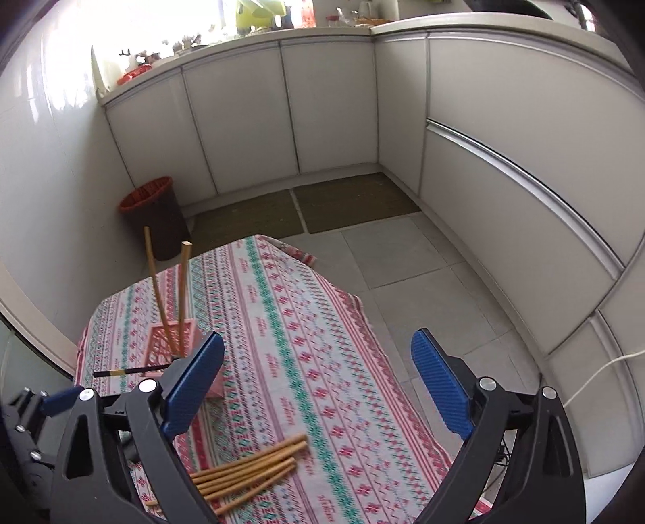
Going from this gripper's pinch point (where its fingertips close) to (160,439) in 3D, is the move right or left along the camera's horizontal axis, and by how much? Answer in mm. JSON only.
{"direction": "left", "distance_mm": 42}

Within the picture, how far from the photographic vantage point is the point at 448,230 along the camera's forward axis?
80.3 centimetres

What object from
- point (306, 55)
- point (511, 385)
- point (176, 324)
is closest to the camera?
point (176, 324)

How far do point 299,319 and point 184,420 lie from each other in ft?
1.016

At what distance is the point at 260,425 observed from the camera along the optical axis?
26.2cm

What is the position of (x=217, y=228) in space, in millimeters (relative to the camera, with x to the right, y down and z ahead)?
(-444, -166, 1019)

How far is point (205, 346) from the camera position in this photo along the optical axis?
0.093 metres

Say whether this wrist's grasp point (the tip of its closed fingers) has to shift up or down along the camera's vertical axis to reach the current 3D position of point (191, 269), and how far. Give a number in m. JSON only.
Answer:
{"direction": "up", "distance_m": 0.030}

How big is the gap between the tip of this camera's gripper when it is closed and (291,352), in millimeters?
224

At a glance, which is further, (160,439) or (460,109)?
(460,109)

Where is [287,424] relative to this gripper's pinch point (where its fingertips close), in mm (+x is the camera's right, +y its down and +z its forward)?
(-39, 159, 132)

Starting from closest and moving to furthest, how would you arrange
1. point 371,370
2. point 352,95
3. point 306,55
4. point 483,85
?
1. point 371,370
2. point 483,85
3. point 306,55
4. point 352,95

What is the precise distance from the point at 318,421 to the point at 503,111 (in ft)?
2.259

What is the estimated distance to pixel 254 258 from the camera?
1.541 feet

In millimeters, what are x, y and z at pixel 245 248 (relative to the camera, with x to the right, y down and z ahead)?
(-147, -36, 489)

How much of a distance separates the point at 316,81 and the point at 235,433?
3.679 ft

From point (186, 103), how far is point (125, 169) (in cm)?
41.1

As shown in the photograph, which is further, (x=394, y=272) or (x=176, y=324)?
(x=394, y=272)

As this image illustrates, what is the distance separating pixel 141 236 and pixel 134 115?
530 millimetres

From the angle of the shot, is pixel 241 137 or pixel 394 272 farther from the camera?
pixel 241 137

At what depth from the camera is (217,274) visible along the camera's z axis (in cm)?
44.5

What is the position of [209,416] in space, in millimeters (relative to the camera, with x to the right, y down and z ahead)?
(-148, 204, 270)

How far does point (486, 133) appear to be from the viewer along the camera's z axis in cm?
44.3

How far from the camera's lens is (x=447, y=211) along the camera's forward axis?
2.397 ft

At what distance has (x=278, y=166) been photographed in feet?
3.467

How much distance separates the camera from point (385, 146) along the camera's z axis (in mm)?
1017

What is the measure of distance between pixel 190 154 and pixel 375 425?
3.665 ft
